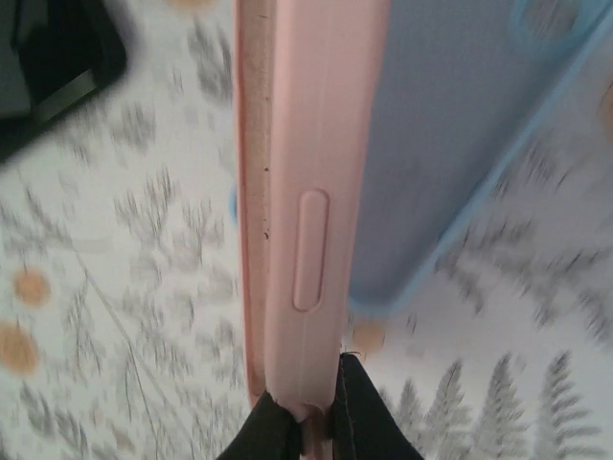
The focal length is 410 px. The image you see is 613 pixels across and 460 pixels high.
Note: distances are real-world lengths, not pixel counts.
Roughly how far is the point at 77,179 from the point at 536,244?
0.19m

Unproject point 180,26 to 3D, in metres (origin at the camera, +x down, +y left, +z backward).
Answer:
(-0.080, 0.050, -0.162)

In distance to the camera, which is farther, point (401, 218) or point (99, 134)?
point (99, 134)

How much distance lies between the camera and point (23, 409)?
221mm

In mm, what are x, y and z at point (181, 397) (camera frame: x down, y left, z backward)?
(79, 59, -194)

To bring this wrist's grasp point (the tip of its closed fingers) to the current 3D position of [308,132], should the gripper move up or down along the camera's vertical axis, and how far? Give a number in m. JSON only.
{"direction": "up", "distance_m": 0.044}

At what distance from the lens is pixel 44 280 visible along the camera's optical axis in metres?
0.20

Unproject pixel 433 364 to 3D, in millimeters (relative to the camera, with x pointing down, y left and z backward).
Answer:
(53, -50, -161)

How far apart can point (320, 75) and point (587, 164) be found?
0.14 m

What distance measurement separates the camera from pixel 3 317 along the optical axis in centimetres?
21.3

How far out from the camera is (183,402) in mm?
194

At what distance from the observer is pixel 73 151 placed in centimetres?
18.5

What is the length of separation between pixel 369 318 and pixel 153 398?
11.5 cm

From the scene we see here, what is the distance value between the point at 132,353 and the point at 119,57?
13.1cm

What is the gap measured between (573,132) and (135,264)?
0.594ft

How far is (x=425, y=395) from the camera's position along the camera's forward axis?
164mm

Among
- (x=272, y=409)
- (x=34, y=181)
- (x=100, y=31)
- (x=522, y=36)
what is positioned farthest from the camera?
(x=34, y=181)

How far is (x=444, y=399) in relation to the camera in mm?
162

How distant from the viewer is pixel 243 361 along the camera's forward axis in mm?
177

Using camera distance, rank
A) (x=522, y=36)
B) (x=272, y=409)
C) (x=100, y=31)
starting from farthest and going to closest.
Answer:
(x=100, y=31) > (x=522, y=36) > (x=272, y=409)

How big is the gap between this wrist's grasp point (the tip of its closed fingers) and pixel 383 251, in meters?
0.07

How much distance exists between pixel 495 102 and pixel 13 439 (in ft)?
0.96

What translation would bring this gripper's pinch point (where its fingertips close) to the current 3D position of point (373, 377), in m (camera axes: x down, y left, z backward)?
(0.026, -0.024, -0.073)

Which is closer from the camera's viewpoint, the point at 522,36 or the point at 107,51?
the point at 522,36

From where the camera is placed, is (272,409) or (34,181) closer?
(272,409)

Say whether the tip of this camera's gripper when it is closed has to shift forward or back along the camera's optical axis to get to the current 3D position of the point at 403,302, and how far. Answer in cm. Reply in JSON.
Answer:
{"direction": "forward", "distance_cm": 6.3}

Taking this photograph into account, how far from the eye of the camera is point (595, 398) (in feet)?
0.49
